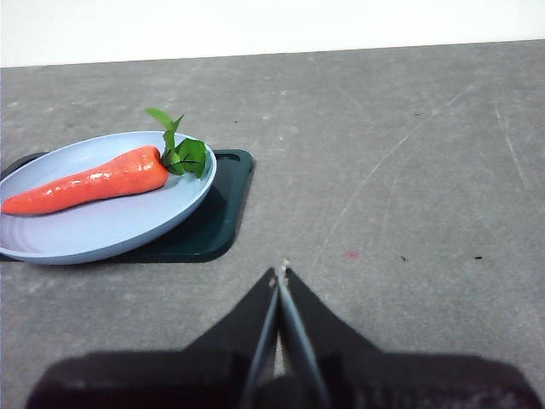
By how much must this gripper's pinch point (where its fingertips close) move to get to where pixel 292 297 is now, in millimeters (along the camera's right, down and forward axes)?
(3, -4, -19)

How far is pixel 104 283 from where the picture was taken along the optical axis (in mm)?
284

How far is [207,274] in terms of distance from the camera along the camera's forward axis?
284 mm

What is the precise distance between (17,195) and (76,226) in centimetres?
5.9

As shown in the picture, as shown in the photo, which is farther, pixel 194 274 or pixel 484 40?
pixel 484 40

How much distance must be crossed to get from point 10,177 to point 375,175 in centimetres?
34.0

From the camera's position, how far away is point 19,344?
0.807 feet

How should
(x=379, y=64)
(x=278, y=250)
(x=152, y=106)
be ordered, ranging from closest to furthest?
(x=278, y=250), (x=152, y=106), (x=379, y=64)

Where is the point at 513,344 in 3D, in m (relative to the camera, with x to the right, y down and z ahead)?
(0.135, 0.081, 0.221)

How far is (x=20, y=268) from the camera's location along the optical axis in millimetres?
302

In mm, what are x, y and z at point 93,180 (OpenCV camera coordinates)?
(-162, -20, 335)

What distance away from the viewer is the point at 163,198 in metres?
0.351

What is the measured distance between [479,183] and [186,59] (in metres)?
0.579

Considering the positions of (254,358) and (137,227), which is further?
(137,227)

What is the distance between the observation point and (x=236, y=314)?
94mm

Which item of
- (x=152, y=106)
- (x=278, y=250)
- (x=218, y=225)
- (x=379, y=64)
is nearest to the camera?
(x=278, y=250)

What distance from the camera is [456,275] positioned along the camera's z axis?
0.264 metres

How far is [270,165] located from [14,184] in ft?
0.782

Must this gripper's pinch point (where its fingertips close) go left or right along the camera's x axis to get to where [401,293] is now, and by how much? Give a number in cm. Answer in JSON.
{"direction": "right", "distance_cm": 8.0}

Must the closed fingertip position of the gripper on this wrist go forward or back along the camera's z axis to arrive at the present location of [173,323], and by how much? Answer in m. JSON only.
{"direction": "forward", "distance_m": 0.128}

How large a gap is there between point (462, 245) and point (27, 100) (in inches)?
25.53

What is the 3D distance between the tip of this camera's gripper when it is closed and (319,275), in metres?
0.155

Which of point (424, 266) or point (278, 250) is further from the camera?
point (278, 250)

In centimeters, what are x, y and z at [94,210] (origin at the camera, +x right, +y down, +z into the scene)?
(-16.3, 0.7, 34.1)

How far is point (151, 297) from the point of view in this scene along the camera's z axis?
0.887ft

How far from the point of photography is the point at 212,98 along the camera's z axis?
0.559m

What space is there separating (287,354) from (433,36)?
2.314 feet
